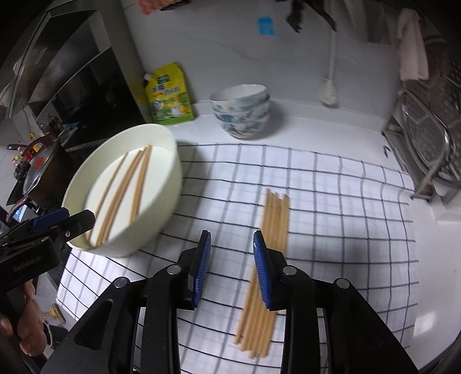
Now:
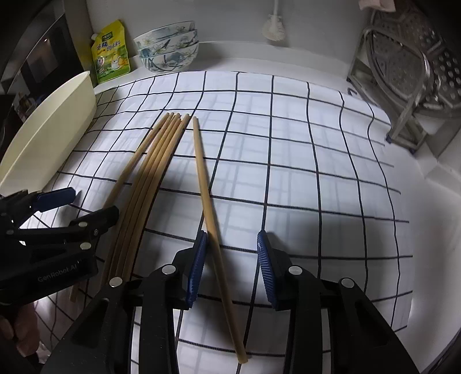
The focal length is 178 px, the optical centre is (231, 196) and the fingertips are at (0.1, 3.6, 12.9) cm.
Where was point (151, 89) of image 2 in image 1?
[240, 159]
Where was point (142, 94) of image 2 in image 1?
[232, 162]
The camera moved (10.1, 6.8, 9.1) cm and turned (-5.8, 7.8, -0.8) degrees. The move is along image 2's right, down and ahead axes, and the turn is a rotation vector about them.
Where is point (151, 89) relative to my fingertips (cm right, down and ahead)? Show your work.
In image 1: (240, 159)
Lens distortion: too large to triangulate
Depth by eye ~ 22.5 cm
Right of the camera ~ -12.8 cm
Down from the camera ~ -17.1 cm
Offset = (right, down, depth) - fingertips = (-12.8, -17.1, 22.5) - (0.1, 3.6, 12.9) = (-12.9, -20.7, 9.6) cm
Between the fingers? no
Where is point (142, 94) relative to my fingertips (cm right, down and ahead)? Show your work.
In image 1: (232, 162)
Lens distortion: too large to triangulate
Depth by eye ~ 22.4 cm
Right of the camera ~ -14.3 cm
Down from the camera ~ -16.4 cm
Offset = (right, down, depth) - fingertips = (-14.3, -16.4, 22.4) - (0.1, 3.6, 12.9) = (-14.4, -20.0, 9.5) cm
Between the fingers? no
